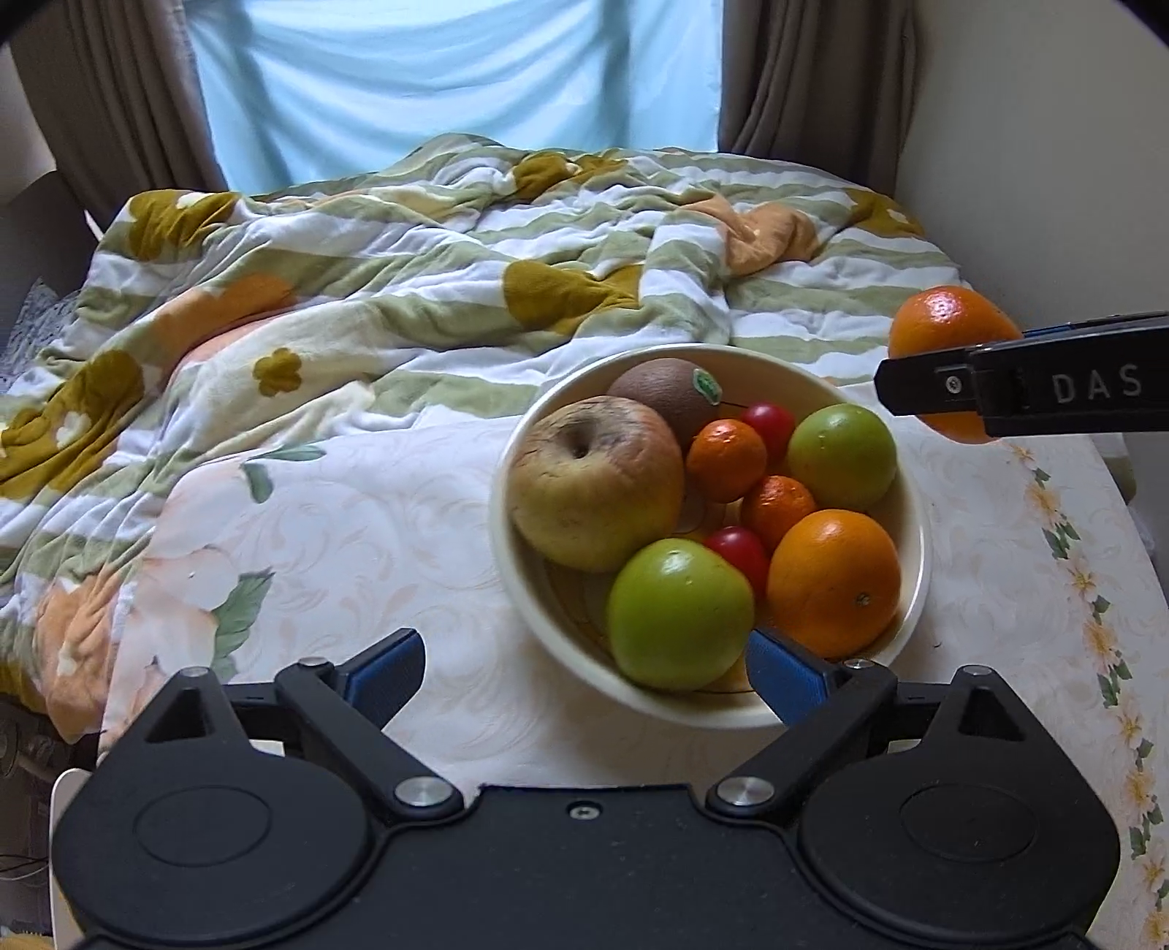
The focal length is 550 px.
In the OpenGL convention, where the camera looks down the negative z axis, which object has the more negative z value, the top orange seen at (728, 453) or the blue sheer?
the blue sheer

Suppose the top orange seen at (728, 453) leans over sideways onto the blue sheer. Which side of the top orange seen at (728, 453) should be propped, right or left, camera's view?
left

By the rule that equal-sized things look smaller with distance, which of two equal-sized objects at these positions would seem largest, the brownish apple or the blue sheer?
the brownish apple

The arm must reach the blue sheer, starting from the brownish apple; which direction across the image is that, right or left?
left

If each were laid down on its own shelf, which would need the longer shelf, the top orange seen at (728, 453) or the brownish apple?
the brownish apple

